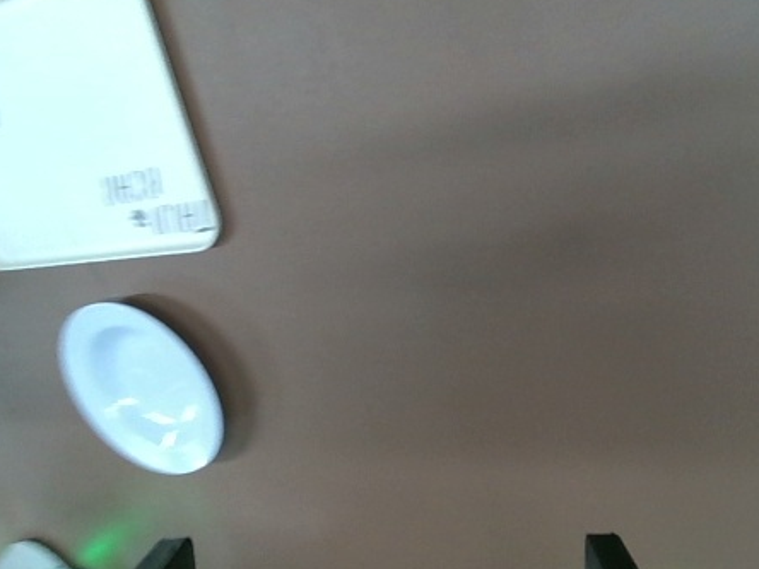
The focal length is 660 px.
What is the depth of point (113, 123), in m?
0.629
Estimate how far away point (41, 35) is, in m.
0.618
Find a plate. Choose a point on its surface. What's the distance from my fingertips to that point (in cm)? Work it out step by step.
Where the fingertips would meet: pixel (393, 546), depth ≈ 16.4 cm
Plate: pixel (142, 388), depth ≈ 77.8 cm
Ahead = object depth - fingertip depth = 77.8 - 16.4 = 61.4 cm
Right of the fingertips ≈ -33.6 cm
Down from the fingertips ≈ 3.9 cm
Distance = sqrt(ahead^2 + right^2 + down^2) = sqrt(61.4^2 + (-33.6)^2 + 3.9^2) = 70.1 cm
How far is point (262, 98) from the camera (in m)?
0.557
